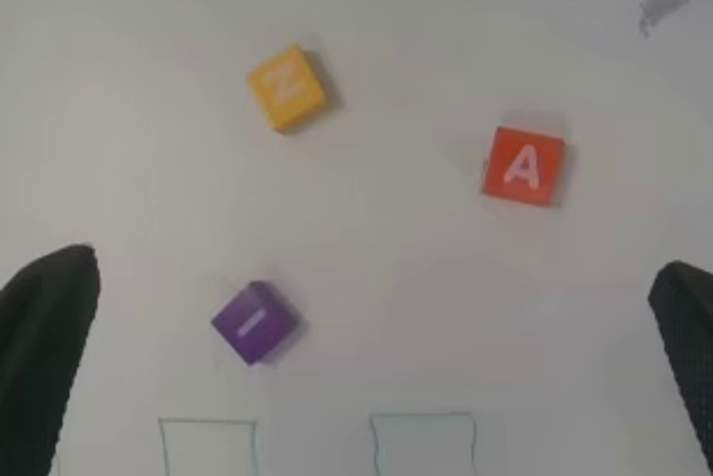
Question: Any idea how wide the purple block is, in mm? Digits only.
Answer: 33

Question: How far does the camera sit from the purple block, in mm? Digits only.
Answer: 363

